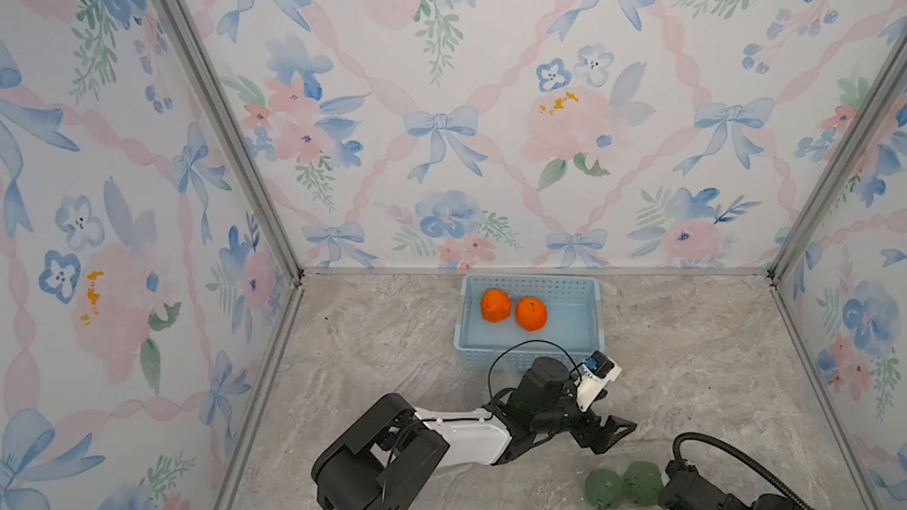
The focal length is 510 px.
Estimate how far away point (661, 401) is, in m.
1.012
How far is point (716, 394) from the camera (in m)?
1.020
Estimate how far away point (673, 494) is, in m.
0.627
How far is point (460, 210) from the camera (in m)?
1.131
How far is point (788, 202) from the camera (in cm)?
111.1
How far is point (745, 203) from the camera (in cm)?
112.0
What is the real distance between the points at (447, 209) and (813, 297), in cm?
84.2
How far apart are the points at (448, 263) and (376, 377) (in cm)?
35.6
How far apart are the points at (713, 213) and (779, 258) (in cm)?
22.8
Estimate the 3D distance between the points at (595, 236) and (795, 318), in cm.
51.7
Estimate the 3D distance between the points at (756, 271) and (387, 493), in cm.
109.7
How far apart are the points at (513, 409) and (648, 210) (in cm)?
62.6
